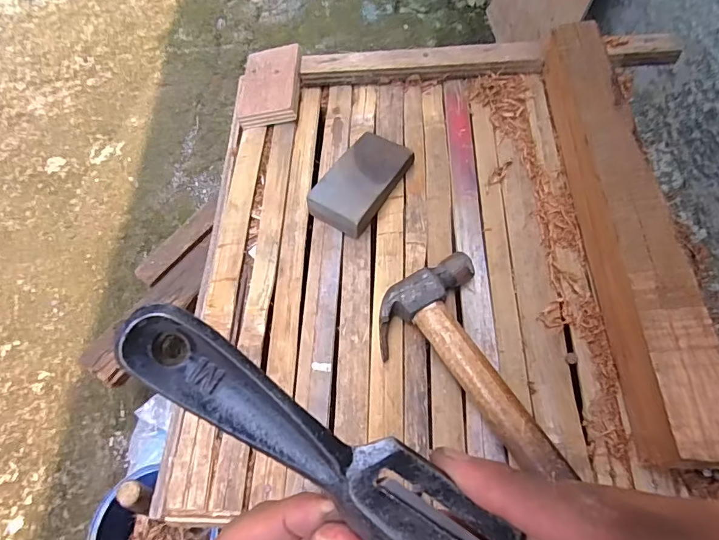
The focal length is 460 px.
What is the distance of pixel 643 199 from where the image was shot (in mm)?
315

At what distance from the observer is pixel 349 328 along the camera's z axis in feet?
1.16

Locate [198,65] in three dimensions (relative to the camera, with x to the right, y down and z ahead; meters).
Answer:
(-0.390, -0.495, 1.121)

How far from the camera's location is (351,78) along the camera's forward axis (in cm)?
46.2

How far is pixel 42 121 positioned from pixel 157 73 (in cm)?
28.2

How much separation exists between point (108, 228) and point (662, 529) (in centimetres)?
99.3

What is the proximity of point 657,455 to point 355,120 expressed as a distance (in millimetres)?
358

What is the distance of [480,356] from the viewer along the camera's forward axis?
1.032ft

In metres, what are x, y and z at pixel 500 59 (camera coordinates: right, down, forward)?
(0.136, -0.203, 0.446)

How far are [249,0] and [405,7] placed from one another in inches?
16.71

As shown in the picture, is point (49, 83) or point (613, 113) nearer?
point (613, 113)

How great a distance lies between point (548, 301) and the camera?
346 mm

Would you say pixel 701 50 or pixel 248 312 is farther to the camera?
pixel 701 50

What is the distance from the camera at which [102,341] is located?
0.63m

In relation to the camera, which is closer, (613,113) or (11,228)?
(613,113)

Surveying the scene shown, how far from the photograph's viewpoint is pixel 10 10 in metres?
1.28

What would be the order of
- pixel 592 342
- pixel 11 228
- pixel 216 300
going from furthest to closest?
1. pixel 11 228
2. pixel 216 300
3. pixel 592 342

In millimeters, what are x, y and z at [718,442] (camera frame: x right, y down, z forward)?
(187, 89, 240)

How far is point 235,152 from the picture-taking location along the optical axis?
44.5cm

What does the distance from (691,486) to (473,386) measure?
5.37 inches

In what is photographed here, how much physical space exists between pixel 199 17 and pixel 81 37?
0.31 metres

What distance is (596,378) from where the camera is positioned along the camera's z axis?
0.32 metres

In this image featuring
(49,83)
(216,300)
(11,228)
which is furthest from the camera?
(49,83)
